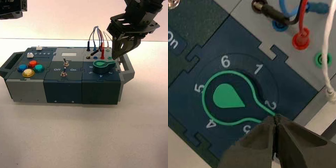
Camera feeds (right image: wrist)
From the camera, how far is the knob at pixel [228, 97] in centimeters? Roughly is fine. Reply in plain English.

Seen from the camera, the knob at pixel [228, 97] lies at a depth of 16 cm.

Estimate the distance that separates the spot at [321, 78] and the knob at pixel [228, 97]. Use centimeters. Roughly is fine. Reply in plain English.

The spot at [321, 78] and the knob at pixel [228, 97] sit about 8 cm from each other.

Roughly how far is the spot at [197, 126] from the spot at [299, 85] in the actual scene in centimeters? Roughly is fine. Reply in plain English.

The actual distance between the spot at [197, 126] and the spot at [299, 85] is close to 9 cm.

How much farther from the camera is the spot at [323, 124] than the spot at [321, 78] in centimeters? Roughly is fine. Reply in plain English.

Compared with the spot at [321, 78], the spot at [323, 124] is farther from the lens by 8 cm.

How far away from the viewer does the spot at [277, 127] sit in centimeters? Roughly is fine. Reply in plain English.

From where the picture was taken, the spot at [277, 127] is about 12 cm away.

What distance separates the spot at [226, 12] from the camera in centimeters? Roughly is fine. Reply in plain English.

In camera coordinates, the spot at [226, 12] has a depth of 18 cm.

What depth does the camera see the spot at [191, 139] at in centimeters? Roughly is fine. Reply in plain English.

The camera sees the spot at [191, 139] at a depth of 19 cm.

